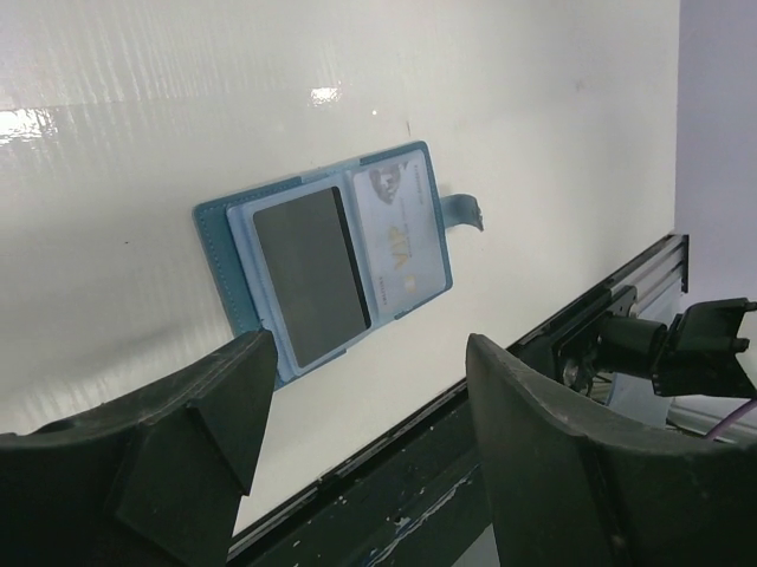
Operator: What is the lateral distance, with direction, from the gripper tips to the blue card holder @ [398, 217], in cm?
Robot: The TCP must translate sideways to align with the blue card holder @ [398, 217], by 1.2 cm right.
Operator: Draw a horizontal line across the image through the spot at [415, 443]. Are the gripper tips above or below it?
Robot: In the image, the gripper tips are above the spot at [415, 443].
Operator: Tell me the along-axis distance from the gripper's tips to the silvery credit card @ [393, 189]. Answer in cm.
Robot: Depth-wise, along the approach, the silvery credit card @ [393, 189] lies in front of the fingers by 14.0 cm.
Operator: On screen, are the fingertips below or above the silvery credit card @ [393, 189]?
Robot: The fingertips appear below the silvery credit card @ [393, 189] in the photo.
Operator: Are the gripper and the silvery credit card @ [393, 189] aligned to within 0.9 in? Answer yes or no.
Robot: No.
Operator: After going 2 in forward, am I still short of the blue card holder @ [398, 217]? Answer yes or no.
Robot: Yes.
